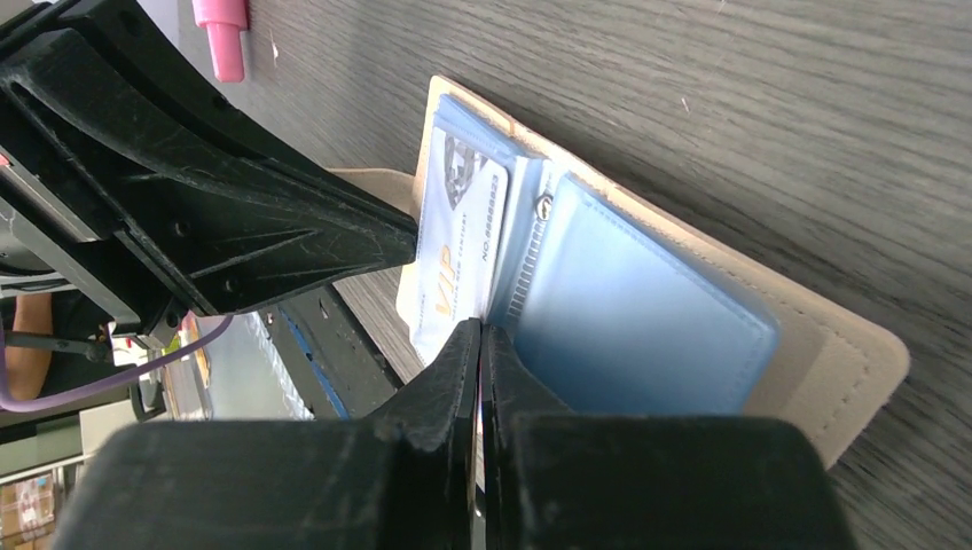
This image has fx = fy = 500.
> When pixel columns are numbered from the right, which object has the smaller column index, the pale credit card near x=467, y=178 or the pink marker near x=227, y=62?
the pale credit card
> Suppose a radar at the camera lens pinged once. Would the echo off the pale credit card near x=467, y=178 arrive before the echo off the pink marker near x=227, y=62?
yes
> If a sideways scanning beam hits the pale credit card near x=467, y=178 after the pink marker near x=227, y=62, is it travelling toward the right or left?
right
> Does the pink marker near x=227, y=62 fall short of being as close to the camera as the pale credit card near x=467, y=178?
yes
